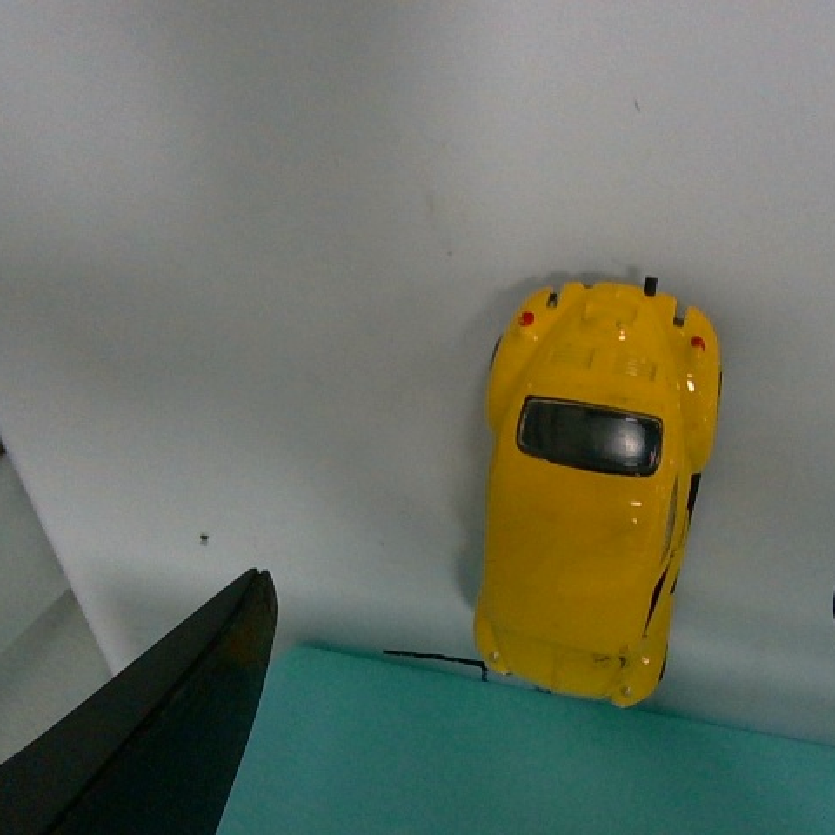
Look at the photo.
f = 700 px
The toy at (602, 489): left or right of the hand? -> right
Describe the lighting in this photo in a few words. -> Dim and uneven, with soft shadows
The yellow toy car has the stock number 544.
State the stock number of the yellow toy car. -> 544
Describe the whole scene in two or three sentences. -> A yellow toy car sits on a whitish surface, with one end at the edge of a teal area along the bottom. A dark, pointed gripper finger reaches in from the lower left. A thin black line is visible near the teal edge, beside the car.
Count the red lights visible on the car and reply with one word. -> Two
